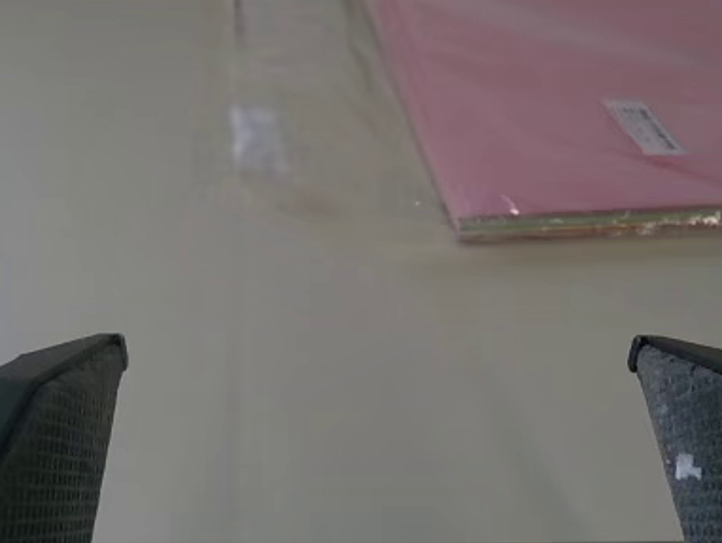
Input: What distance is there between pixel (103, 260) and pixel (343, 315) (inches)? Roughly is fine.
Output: Around 4 inches
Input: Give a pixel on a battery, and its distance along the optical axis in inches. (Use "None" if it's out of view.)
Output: None
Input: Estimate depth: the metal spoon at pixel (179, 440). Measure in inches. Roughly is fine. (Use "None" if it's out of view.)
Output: None
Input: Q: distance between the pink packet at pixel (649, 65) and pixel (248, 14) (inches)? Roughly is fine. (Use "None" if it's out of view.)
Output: Around 9 inches
